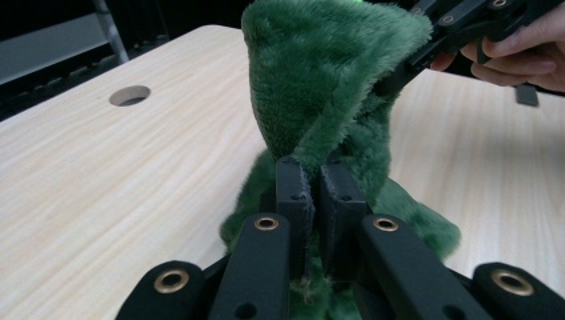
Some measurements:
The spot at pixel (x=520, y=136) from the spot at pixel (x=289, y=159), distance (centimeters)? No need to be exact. They're about 32 cm apart.
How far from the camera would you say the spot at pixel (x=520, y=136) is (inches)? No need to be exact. 12 in.
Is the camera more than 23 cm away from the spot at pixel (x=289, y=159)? no
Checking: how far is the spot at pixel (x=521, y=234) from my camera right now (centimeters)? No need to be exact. Maybe 22 cm.
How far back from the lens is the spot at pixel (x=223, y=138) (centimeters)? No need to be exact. Depth: 30 cm.
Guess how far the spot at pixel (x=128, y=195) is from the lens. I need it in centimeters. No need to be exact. The spot at pixel (x=128, y=195) sits about 25 cm away.
